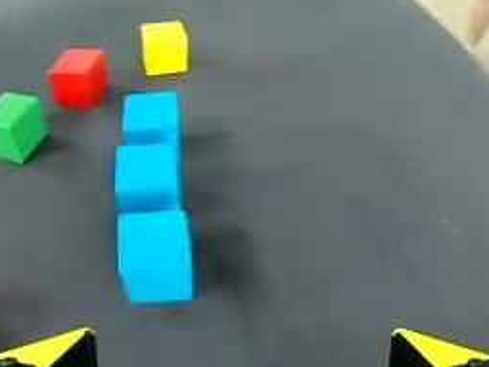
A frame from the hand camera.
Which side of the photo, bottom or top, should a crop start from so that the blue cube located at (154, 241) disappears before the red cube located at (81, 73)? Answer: Bottom.
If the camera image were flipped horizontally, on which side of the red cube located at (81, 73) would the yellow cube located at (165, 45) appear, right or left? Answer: Left.
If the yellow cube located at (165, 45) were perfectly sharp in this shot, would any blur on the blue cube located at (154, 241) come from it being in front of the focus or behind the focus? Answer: In front of the focus.
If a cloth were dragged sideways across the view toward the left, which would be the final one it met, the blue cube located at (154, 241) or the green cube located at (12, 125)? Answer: The green cube.
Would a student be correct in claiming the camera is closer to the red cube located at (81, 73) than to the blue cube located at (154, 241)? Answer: No.
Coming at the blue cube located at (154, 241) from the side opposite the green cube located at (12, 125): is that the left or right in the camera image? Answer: Right.
